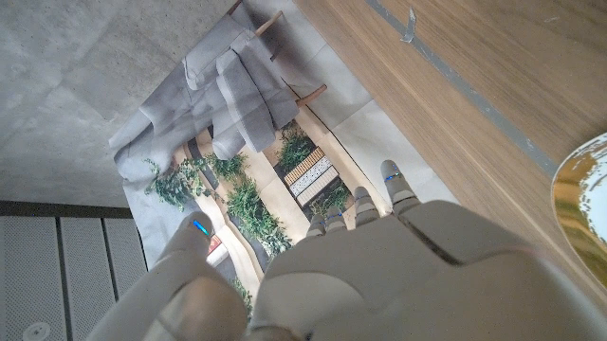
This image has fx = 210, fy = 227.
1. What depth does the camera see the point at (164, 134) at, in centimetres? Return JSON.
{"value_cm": 80.5}
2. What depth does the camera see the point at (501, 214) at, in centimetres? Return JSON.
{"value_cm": 33.3}
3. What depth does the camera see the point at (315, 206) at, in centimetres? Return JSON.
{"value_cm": 56.0}
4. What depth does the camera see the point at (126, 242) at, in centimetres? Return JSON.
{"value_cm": 129.5}
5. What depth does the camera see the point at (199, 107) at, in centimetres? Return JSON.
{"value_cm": 81.2}
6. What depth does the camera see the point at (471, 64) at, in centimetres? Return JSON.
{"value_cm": 22.2}
